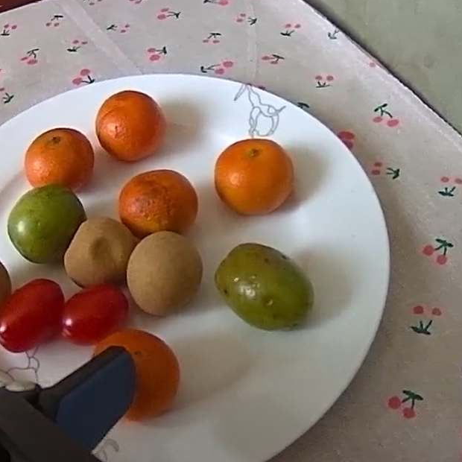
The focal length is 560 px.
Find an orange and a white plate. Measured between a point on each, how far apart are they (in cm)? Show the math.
Orange: at (253, 171), depth ~ 21.5 cm
White plate: at (253, 390), depth ~ 17.7 cm
Difference in the image plane ~ 7.5 cm
Depth difference = 21.5 - 17.7 = 3.8 cm
Total distance = sqrt(difference in the image plane**2 + depth difference**2) = sqrt(7.5**2 + 3.8**2) = 8.4 cm
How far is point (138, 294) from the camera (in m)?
0.188
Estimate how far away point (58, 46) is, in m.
0.307
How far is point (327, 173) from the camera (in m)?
0.235
